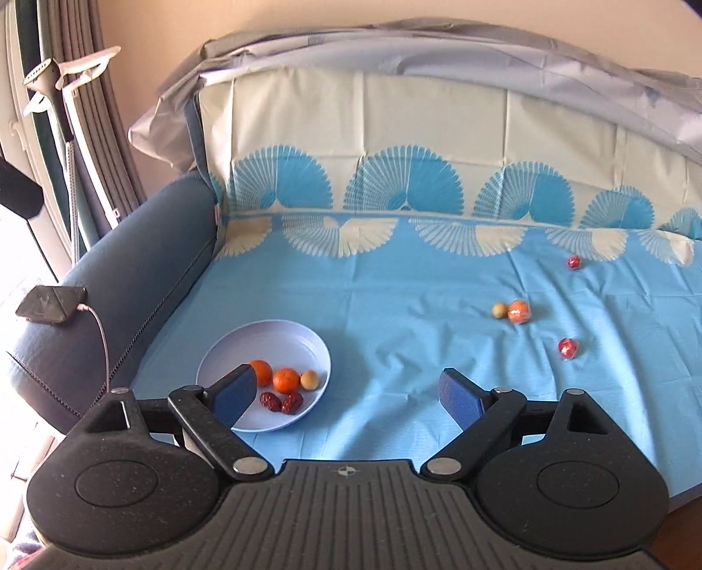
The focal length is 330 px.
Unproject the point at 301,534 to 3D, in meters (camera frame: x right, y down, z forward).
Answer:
(-0.007, 0.037, 0.040)

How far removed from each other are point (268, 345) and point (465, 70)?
25.85 inches

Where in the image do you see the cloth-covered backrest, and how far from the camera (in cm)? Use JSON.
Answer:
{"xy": [395, 131], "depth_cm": 64.0}

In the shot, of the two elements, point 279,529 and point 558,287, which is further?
point 558,287

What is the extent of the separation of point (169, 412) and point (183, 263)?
2.038 ft

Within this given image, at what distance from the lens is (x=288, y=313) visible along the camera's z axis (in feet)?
1.81

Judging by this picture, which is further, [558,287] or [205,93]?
[205,93]

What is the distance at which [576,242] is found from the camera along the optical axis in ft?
2.02

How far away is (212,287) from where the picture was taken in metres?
0.62

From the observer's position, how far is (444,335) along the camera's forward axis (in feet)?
1.58

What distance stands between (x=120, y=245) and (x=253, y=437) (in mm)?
426

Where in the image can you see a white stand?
(66, 87)

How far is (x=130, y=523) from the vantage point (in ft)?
0.11

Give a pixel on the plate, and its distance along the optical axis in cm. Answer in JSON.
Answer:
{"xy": [281, 327], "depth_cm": 50.2}

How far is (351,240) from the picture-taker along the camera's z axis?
0.70 meters

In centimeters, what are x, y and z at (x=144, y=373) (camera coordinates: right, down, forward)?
(-32.2, 12.6, 43.7)

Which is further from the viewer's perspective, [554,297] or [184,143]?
[184,143]

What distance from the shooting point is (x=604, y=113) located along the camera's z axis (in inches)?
19.77

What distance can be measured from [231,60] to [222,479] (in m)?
0.84

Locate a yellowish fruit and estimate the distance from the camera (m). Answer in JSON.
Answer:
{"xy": [498, 309], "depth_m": 0.490}

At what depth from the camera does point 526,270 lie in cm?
56.6
